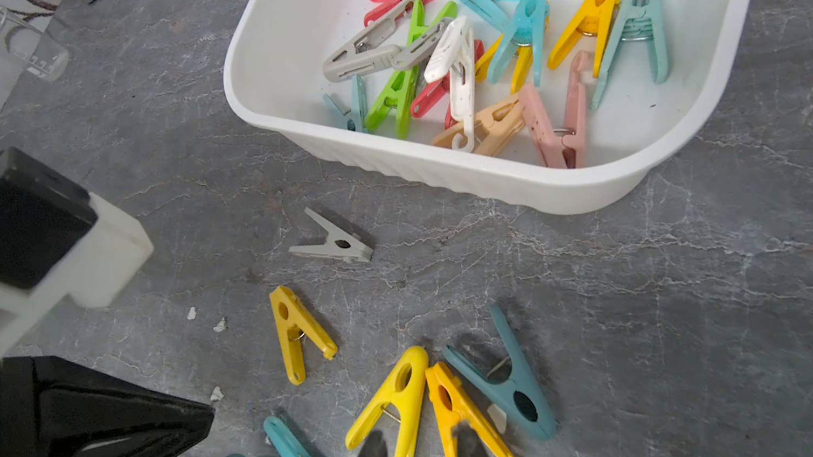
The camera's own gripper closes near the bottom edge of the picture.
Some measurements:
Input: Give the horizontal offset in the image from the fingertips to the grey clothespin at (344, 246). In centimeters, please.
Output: 4.5 centimeters left.
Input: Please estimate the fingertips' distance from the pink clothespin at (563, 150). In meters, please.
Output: About 0.147 meters.
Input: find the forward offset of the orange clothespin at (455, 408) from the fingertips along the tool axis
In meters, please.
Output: About 0.060 meters.
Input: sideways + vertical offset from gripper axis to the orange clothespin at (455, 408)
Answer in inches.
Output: 0.7 inches right, then 2.1 inches down.
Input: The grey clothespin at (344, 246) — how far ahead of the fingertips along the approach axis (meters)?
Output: About 0.138 meters.
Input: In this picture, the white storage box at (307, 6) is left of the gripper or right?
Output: Left.
